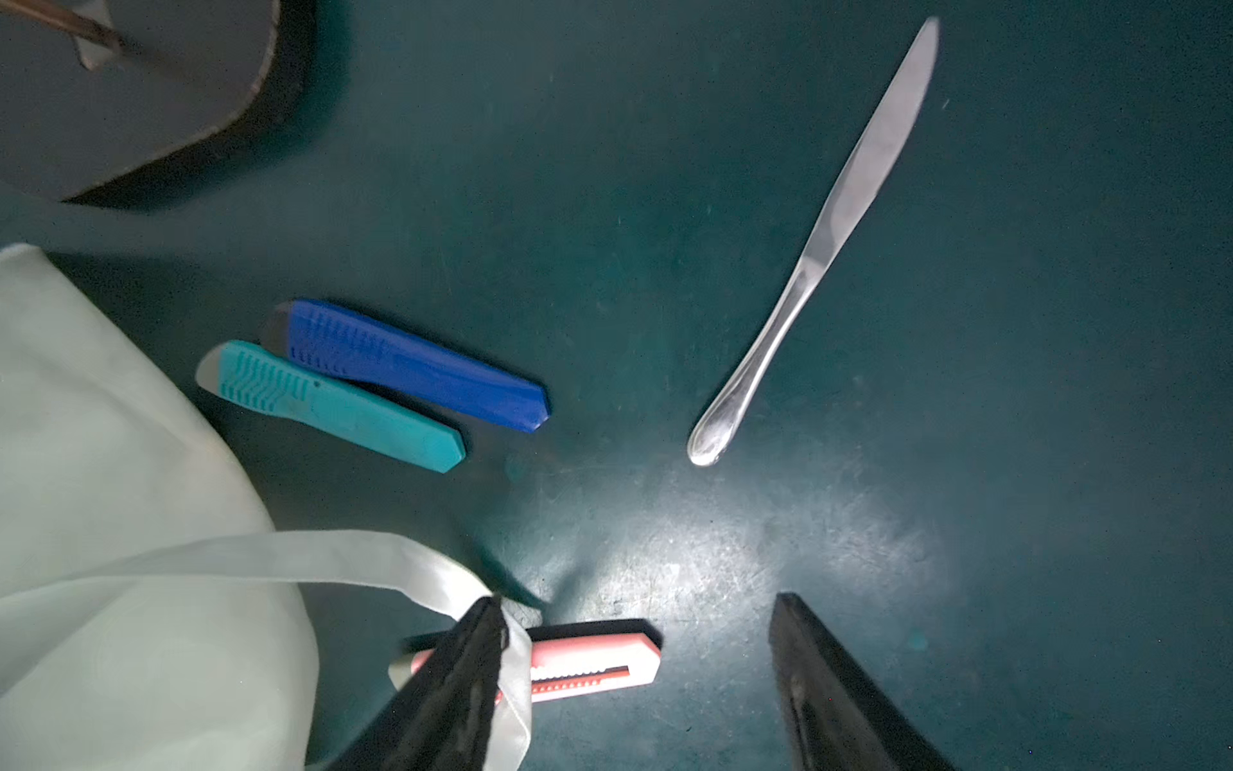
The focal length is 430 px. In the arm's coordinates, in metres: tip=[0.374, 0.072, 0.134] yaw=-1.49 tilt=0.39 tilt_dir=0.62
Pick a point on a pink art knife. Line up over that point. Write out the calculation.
Pink art knife: pixel (586, 660)
Going straight down, the gripper lands at: (682, 459)
Offset right in the picture ~ -0.049 m
Offset up in the picture ~ -0.108 m
Picture right, in the arm's axes = (cos(yaw), sin(yaw)) = (cos(-1.49), sin(-1.49)) = (0.081, -0.997)
Picture up, in the arm's axes = (-sin(yaw), cos(yaw)) = (0.997, 0.081)
Move = offset right * picture right + offset up * picture up = -0.049 * (0.081, -0.997) + (-0.108) * (0.997, 0.081) = (-0.112, 0.040) m
Target = tip + move = (0.374, 0.072) + (-0.112, 0.040) = (0.262, 0.112) m
Length of the move = sqrt((-0.112)**2 + 0.040**2) = 0.119 m
Lined up to begin with (within 0.02 m)? 0.119 >= 0.02, so no
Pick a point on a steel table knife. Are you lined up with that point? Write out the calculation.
Steel table knife: pixel (821, 239)
Going straight down, the gripper lands at: (682, 459)
Offset right in the picture ~ 0.057 m
Offset up in the picture ~ 0.096 m
Picture right, in the arm's axes = (cos(yaw), sin(yaw)) = (cos(-1.49), sin(-1.49)) = (0.081, -0.997)
Picture up, in the arm's axes = (-sin(yaw), cos(yaw)) = (0.997, 0.081)
Move = offset right * picture right + offset up * picture up = 0.057 * (0.081, -0.997) + 0.096 * (0.997, 0.081) = (0.100, -0.049) m
Target = tip + move = (0.374, 0.072) + (0.100, -0.049) = (0.474, 0.023) m
Length of the move = sqrt(0.100**2 + (-0.049)**2) = 0.111 m
Lined up (within 0.02 m)? 0.111 >= 0.02, so no
